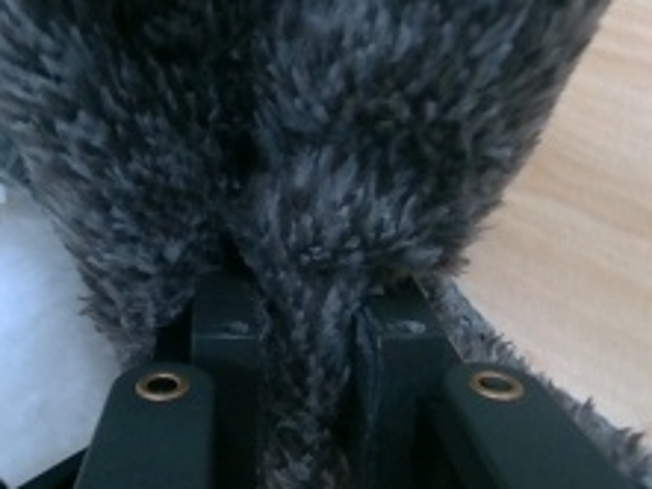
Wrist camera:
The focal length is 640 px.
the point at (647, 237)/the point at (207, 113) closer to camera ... the point at (207, 113)
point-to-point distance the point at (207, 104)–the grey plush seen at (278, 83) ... 0.9 cm
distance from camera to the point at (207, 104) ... 7.7 cm
